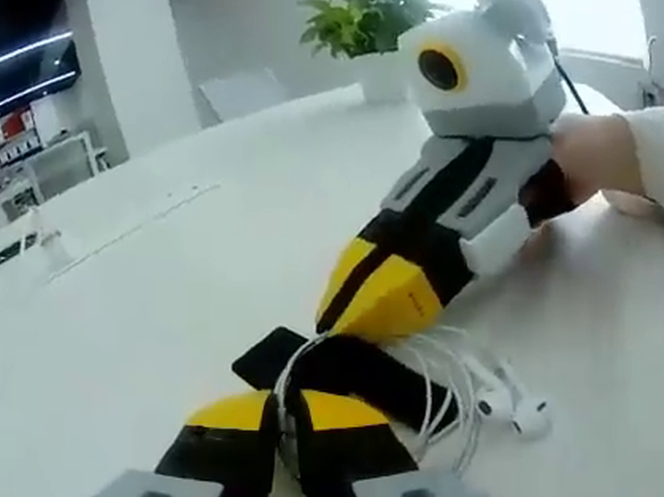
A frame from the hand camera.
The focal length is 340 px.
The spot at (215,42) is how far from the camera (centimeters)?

272.3 centimeters from the camera.

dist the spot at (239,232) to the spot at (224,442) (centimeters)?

21.4 centimeters

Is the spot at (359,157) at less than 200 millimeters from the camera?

No

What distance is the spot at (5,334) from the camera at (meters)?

Approximately 0.176 meters.

